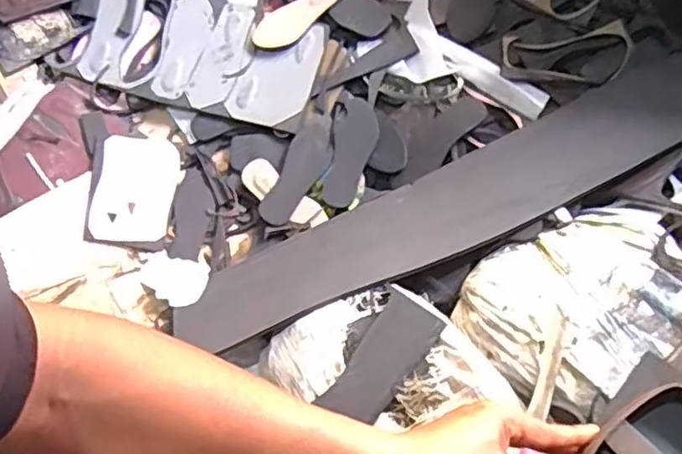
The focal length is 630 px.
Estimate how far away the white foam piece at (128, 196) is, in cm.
141.6
